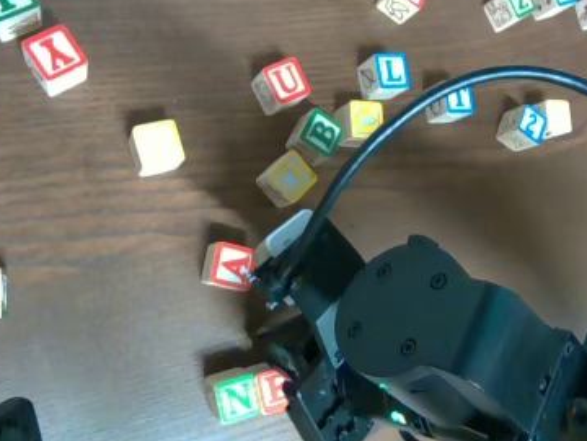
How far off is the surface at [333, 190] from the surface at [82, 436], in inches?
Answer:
About 9.6 inches
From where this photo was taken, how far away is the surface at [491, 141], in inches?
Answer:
About 20.4 inches
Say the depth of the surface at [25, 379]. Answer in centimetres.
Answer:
About 34.5 centimetres
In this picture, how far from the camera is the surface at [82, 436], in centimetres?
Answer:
About 35.4 centimetres
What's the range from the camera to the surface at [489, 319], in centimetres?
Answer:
About 18.5 centimetres
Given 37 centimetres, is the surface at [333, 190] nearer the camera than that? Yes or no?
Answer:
Yes
